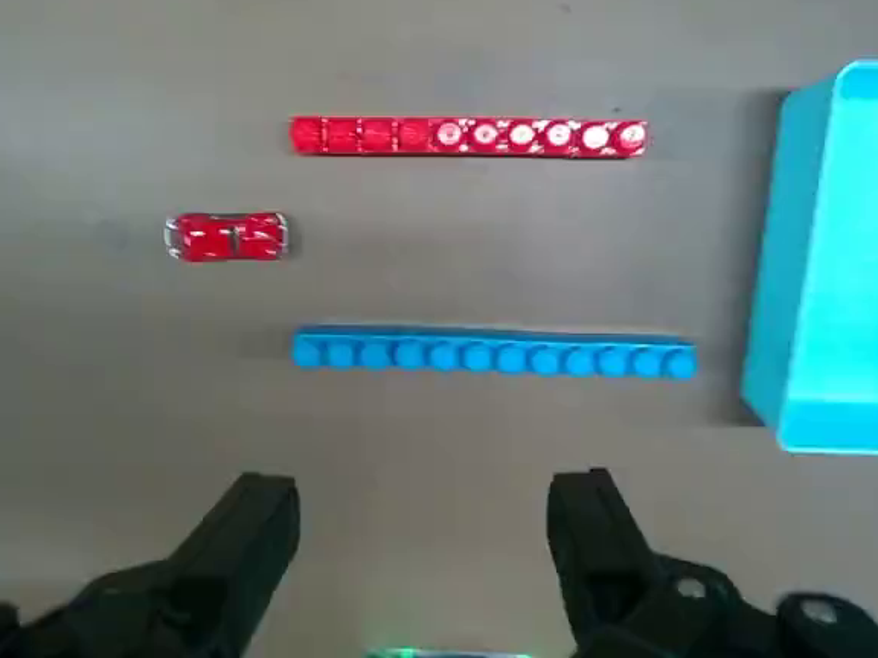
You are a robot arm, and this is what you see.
On a mirror-reversed display of this view, which side of the toy car would the channel show up on, right or left?

Left

Suppose the channel is centered in the frame; which way should the camera turn to center the toy car instead, right or left?

Left

